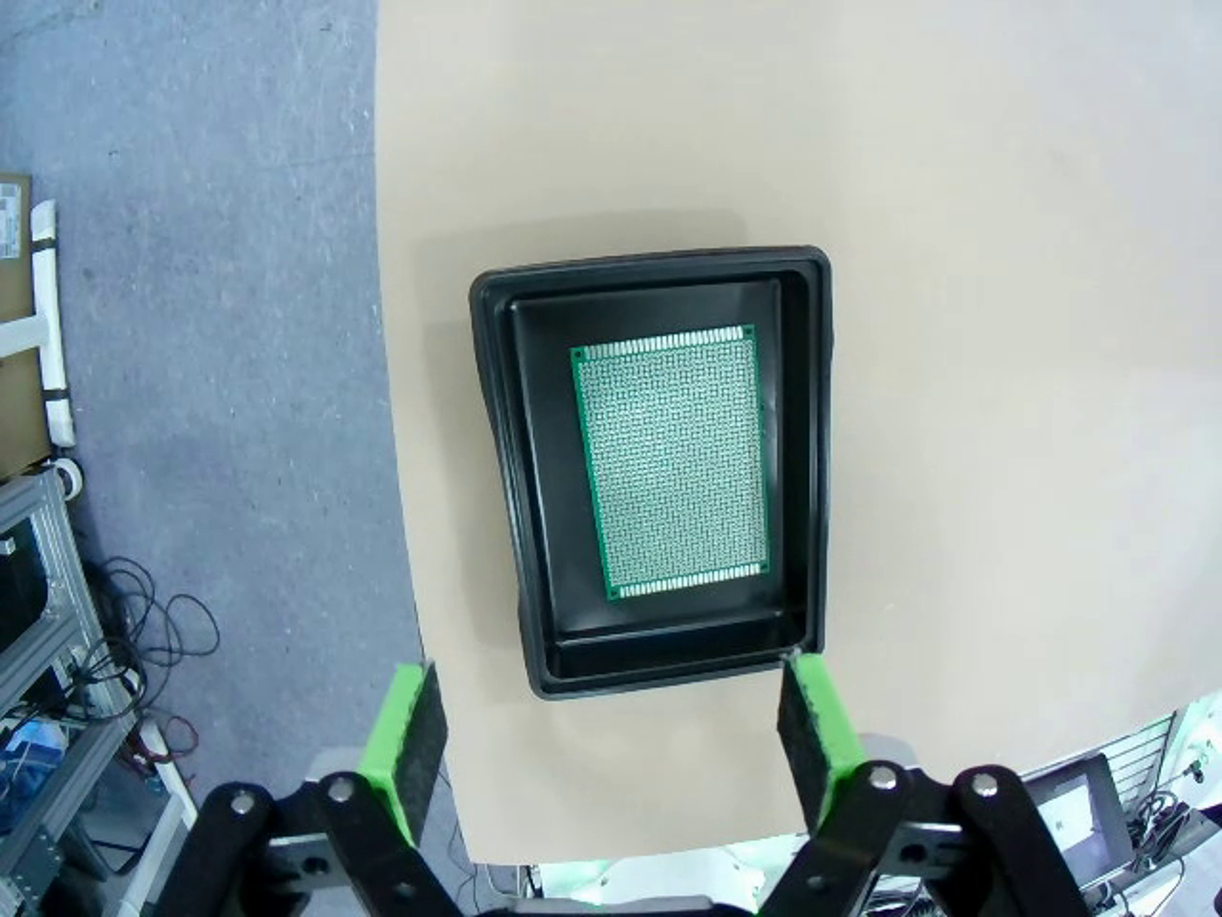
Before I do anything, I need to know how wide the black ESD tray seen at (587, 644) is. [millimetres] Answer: roughly 131 mm
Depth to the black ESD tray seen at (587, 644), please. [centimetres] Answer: roughly 31.9 cm
